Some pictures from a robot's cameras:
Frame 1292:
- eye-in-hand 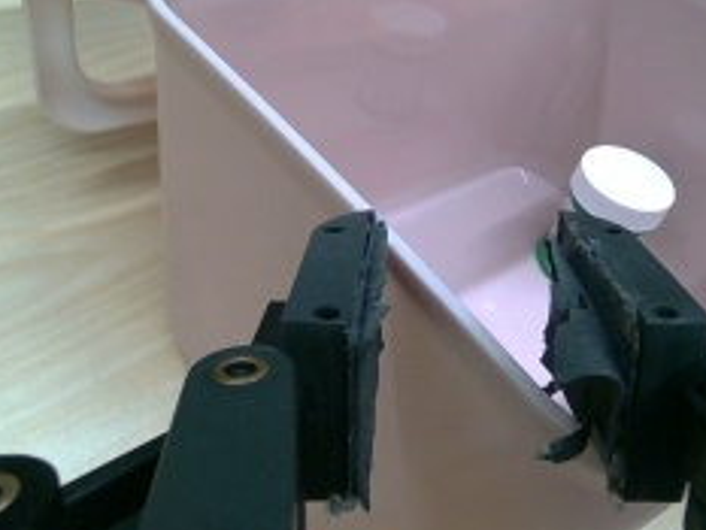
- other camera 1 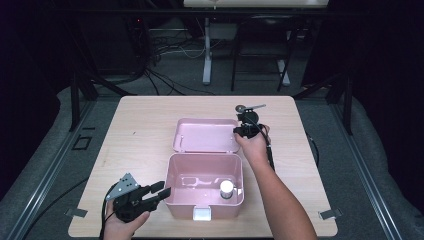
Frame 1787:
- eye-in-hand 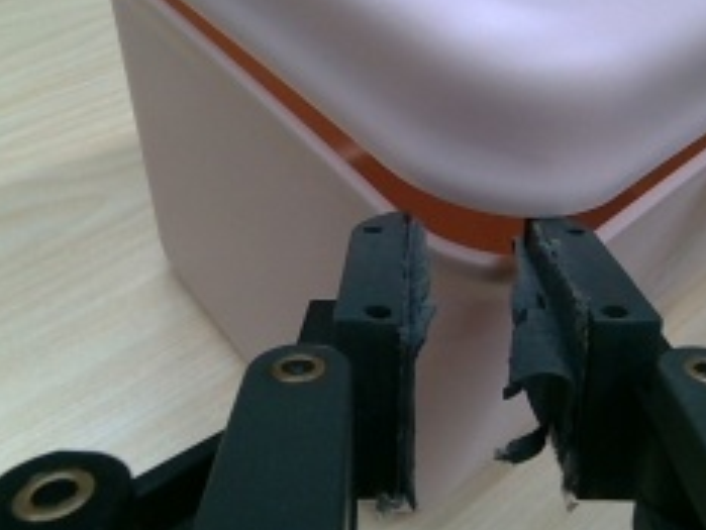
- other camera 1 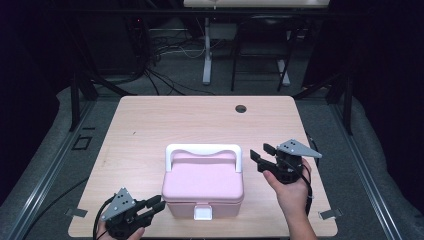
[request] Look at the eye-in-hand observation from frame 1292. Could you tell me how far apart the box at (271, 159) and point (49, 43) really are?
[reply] Roughly 166 millimetres.
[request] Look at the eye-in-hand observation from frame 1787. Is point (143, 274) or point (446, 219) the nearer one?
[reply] Point (446, 219).
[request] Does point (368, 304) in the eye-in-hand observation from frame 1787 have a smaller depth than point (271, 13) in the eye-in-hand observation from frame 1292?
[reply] Yes.
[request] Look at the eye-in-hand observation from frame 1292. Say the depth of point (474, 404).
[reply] Roughly 93 millimetres.
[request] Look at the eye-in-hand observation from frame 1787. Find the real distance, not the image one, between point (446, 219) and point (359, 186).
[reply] Roughly 17 millimetres.
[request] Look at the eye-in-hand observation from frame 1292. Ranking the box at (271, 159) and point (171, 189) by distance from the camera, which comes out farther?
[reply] Point (171, 189).
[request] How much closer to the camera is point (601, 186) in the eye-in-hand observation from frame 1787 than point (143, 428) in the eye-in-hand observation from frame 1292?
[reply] 116 millimetres.
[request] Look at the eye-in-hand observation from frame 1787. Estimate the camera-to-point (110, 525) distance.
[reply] Roughly 58 millimetres.
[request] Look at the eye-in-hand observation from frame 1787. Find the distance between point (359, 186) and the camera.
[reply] Roughly 112 millimetres.
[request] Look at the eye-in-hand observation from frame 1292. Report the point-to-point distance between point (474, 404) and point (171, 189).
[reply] Roughly 115 millimetres.
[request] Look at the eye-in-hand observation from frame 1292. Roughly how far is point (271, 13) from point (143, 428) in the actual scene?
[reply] Roughly 131 millimetres.
